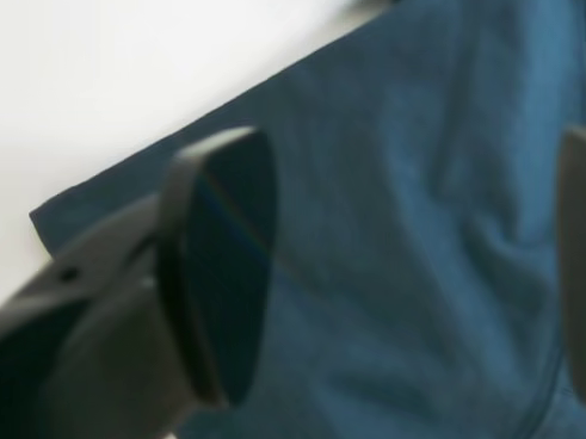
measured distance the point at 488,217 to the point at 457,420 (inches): 2.6
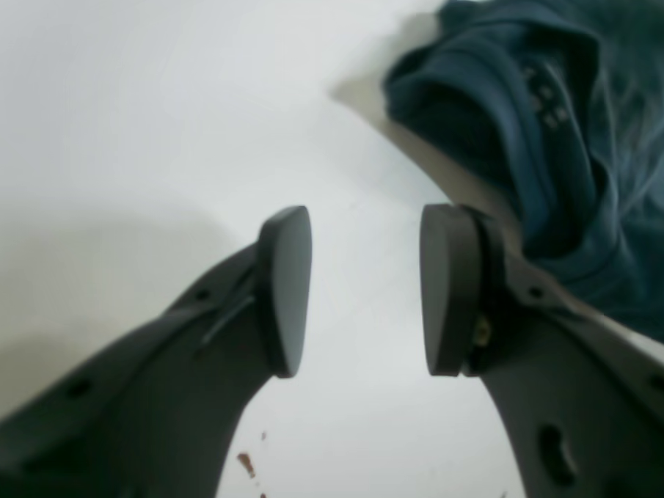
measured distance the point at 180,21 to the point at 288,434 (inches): 7.3
